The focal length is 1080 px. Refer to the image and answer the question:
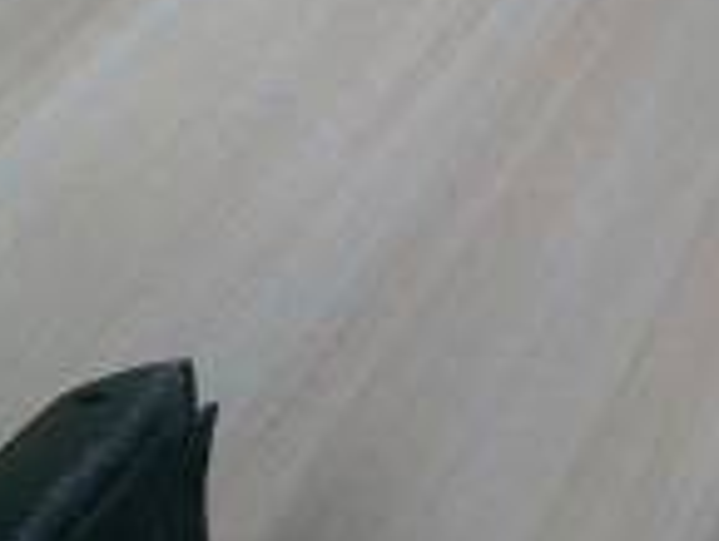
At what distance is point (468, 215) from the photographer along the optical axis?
0.465 ft

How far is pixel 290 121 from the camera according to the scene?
0.15 meters

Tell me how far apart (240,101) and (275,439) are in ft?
0.16

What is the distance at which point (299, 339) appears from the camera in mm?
132

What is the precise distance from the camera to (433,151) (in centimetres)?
14.7

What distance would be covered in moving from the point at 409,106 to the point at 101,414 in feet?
0.26

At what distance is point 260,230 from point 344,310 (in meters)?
0.01

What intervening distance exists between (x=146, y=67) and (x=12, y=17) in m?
0.02

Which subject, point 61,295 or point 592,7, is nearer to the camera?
point 61,295

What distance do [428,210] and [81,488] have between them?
7.7 centimetres

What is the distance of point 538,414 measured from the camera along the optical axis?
12.8 cm

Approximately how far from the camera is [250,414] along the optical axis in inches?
5.02

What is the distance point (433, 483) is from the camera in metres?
0.12

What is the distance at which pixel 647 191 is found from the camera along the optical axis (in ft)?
0.47

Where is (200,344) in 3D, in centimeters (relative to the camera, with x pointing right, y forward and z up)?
(-1.8, 13.2, -0.9)

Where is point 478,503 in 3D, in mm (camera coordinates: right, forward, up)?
(14, 122, -27)

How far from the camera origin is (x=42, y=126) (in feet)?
0.48

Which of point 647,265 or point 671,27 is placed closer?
point 647,265

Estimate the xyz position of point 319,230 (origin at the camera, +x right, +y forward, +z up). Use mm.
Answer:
(-4, 140, 5)
